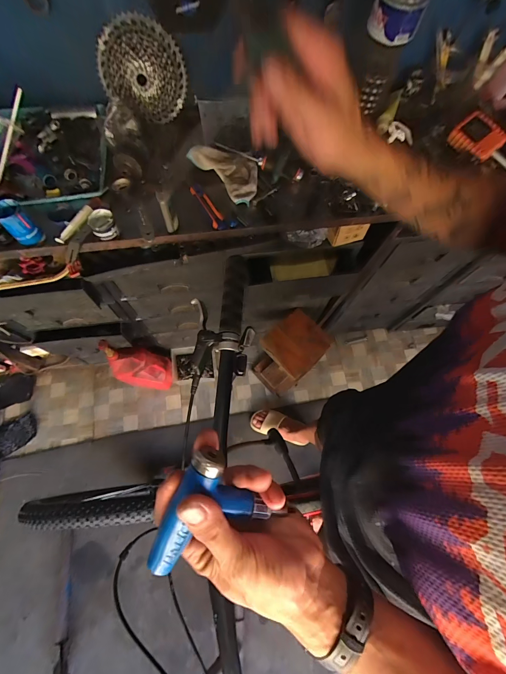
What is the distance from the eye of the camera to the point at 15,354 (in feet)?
4.08

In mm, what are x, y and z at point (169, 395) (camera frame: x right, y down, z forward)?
(-402, 282, 1439)

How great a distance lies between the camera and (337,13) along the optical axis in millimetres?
700

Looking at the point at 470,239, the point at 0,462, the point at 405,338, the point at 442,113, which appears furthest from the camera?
the point at 405,338

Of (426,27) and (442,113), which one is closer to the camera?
(426,27)

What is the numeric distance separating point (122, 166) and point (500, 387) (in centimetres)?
78.1

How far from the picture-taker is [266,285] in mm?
833

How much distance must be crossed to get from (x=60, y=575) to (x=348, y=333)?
165.9cm

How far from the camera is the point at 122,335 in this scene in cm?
110.0

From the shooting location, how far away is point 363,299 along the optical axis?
1259 mm

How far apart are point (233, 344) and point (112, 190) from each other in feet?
1.67

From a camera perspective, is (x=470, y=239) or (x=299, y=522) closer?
(x=299, y=522)

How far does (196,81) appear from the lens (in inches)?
32.47

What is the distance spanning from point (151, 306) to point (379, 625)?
94.7 centimetres

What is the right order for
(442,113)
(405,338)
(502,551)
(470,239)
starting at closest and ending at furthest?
(502,551)
(470,239)
(442,113)
(405,338)

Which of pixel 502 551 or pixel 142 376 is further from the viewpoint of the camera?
pixel 142 376

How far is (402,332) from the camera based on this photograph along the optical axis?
163.4 centimetres

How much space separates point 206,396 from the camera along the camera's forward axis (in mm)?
1432

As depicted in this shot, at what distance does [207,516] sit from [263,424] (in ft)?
3.90

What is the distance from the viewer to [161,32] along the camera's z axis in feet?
2.08

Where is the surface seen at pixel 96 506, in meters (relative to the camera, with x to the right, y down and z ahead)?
(-0.340, 0.370, 0.644)

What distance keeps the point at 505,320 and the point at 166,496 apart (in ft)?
1.01

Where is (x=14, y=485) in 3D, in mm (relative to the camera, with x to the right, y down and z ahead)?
(-995, 619, 1226)
